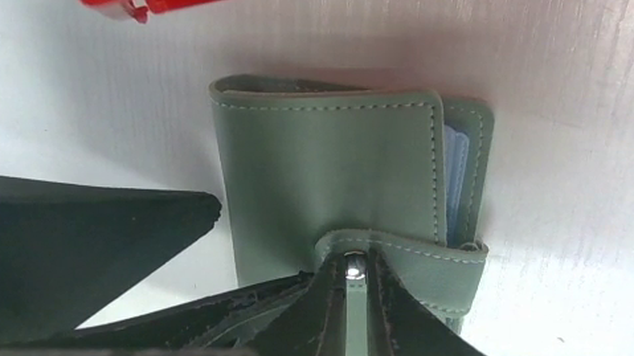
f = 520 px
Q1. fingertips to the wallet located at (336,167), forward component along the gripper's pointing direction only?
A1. around 0.020 metres

